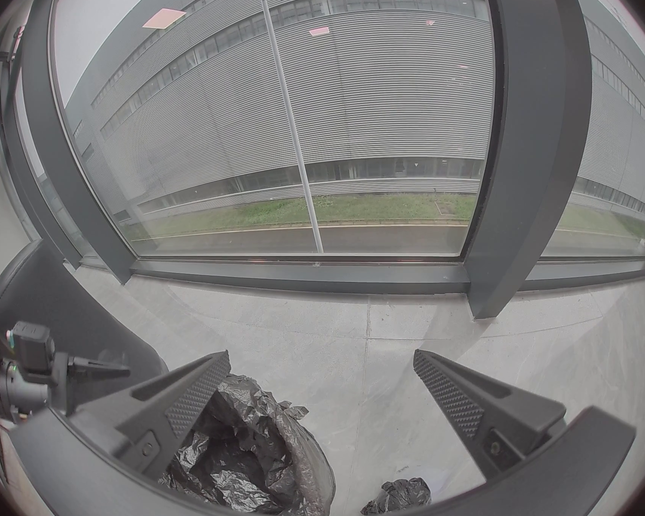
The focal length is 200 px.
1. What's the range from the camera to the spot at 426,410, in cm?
27.9
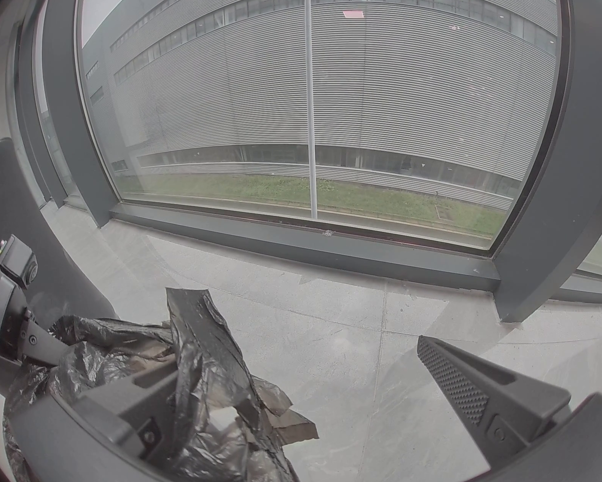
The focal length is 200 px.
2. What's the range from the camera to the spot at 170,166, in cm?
52.1
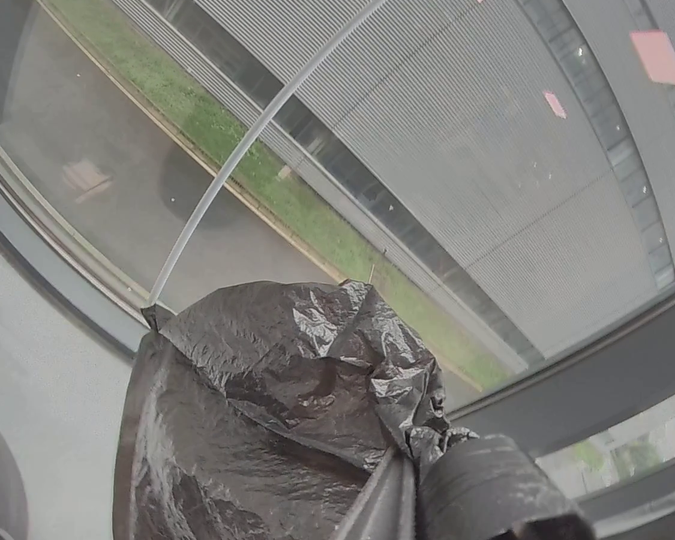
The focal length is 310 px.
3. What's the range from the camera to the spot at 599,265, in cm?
49.4
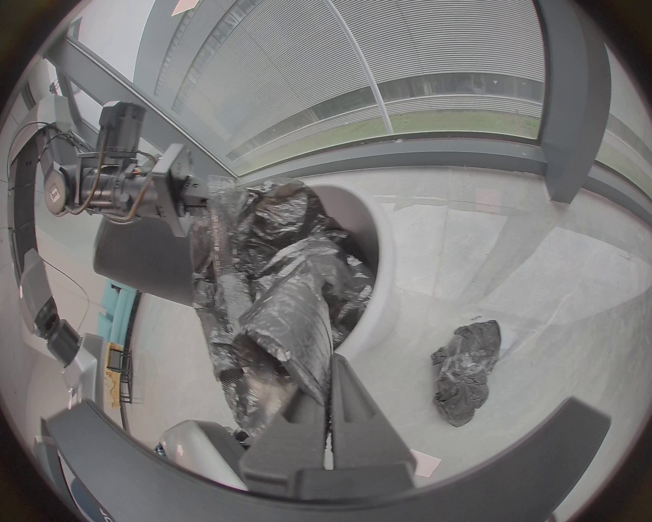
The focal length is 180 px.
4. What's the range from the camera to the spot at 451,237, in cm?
31.2
